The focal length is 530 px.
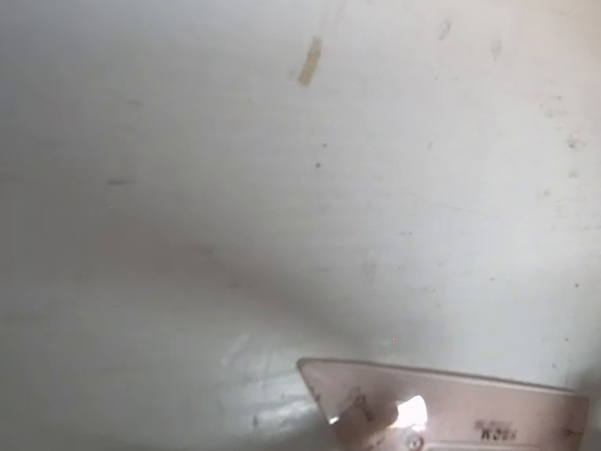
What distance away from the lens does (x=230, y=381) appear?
96 mm

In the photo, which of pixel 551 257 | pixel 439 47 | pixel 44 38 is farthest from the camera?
pixel 551 257

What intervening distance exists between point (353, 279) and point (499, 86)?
0.05 m

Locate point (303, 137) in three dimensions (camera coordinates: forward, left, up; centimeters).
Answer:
(9.3, -0.1, 1.4)

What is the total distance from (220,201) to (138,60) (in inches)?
0.90

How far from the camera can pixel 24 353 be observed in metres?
0.08

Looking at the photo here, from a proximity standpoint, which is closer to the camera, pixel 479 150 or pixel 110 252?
pixel 110 252

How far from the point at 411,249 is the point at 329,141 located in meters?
0.03

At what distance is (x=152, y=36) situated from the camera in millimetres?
82

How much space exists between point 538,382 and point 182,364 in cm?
8.6

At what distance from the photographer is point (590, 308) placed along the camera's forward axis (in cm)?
12.8

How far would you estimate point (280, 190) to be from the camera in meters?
0.09

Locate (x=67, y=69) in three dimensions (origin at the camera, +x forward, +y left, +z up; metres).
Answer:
(0.080, 0.031, 0.020)

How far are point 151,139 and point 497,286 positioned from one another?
0.08m

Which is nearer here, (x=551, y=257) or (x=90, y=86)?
(x=90, y=86)

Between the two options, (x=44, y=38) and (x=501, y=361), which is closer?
(x=44, y=38)

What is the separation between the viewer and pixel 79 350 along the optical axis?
0.283ft

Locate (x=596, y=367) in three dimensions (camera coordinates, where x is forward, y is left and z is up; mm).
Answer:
(132, -80, -36)

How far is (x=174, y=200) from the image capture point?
0.287ft

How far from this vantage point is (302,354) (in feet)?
0.33

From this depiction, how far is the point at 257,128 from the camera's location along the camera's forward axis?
0.09 meters

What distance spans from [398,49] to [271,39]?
0.079ft

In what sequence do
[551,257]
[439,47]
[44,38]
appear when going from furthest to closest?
[551,257], [439,47], [44,38]
